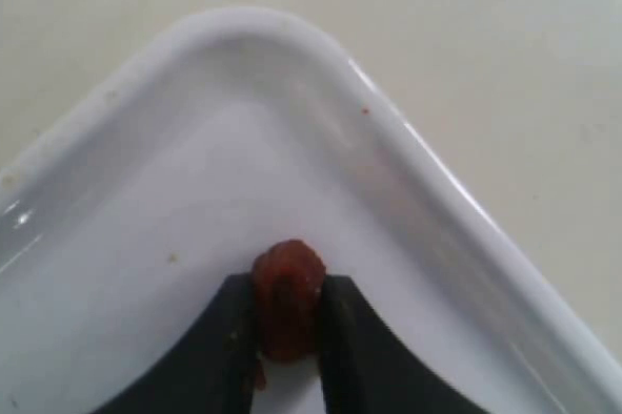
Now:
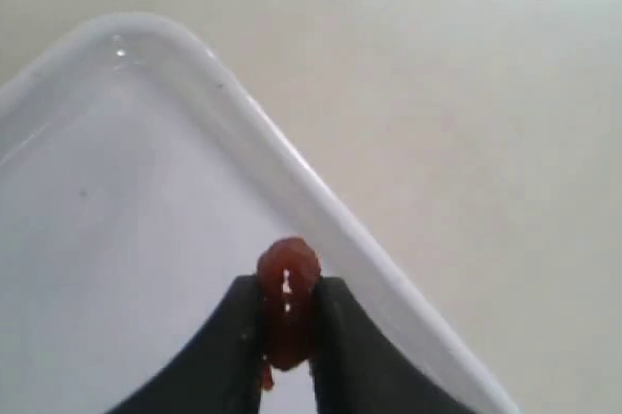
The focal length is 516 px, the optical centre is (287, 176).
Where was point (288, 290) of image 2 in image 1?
moved
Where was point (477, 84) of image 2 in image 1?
out of view
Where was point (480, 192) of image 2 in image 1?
out of view
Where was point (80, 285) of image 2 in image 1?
out of view
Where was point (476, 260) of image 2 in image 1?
out of view
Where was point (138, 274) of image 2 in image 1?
out of view
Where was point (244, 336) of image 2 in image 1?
on the gripper
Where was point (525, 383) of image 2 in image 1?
out of view
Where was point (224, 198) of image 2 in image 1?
hidden
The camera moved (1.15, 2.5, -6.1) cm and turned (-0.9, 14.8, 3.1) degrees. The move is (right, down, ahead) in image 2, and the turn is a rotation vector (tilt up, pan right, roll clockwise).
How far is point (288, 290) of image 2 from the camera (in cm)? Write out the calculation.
Same point in image 1: it moved, so can't triangulate
Estimated depth ≈ 10.8 cm
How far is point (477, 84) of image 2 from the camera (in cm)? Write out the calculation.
Same point in image 1: out of view, so can't triangulate
Estimated depth ≈ 21.5 cm
